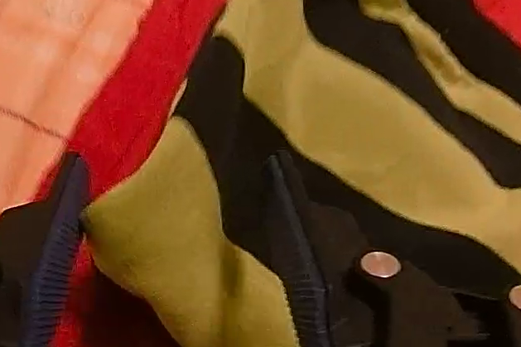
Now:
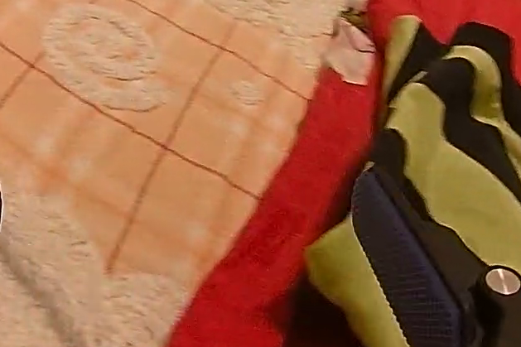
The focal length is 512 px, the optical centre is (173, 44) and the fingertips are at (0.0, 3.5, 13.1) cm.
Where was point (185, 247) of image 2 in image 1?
out of view
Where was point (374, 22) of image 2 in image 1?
out of view
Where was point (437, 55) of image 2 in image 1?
out of view
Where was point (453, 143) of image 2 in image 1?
[327, 47]
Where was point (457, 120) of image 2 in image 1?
[333, 16]
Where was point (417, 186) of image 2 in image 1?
[267, 110]
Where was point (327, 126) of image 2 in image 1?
[163, 39]
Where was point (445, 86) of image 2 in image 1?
out of view
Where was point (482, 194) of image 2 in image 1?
[378, 113]
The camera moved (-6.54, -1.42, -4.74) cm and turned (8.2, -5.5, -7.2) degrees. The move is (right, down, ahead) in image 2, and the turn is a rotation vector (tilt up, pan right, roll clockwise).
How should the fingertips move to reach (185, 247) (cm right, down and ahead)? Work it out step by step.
In image 1: out of view, so can't triangulate
Depth ≈ 19.8 cm
Right of the camera ≈ 0.5 cm
Down from the camera ≈ 8.3 cm
From the fingertips = (right, down, depth) - fingertips = (0.5, 8.3, 19.8) - (0.0, 3.5, 13.1) = (0.5, 4.8, 6.7) cm
Would closing now pinch that exact spot? no
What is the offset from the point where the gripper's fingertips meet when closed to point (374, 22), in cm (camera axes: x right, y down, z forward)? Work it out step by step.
In image 1: out of view, so can't triangulate
Depth ≈ 31.9 cm
Right of the camera ≈ 13.3 cm
Down from the camera ≈ -1.4 cm
From the fingertips = (right, down, depth) - fingertips = (13.3, -1.4, 31.9) - (0.0, 3.5, 13.1) = (13.3, -4.9, 18.8) cm
Would closing now pinch that exact spot? no
